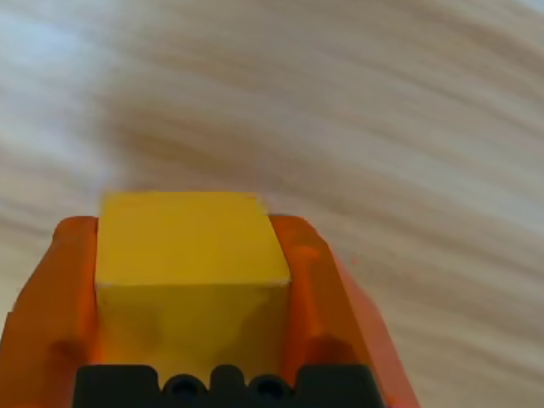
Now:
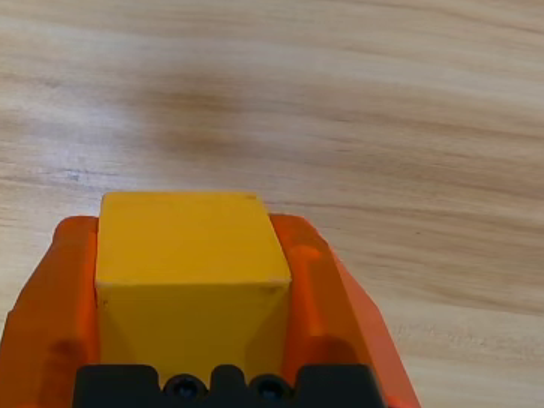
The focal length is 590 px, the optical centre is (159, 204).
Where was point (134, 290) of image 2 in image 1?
moved
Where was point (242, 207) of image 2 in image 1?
moved
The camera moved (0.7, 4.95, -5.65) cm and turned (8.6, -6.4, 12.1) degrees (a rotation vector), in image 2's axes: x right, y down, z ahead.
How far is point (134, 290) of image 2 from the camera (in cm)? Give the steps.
Same point in image 1: it moved, so can't triangulate
Depth: about 11.7 cm
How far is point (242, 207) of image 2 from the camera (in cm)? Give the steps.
Same point in image 1: it moved, so can't triangulate
Depth: about 14.0 cm
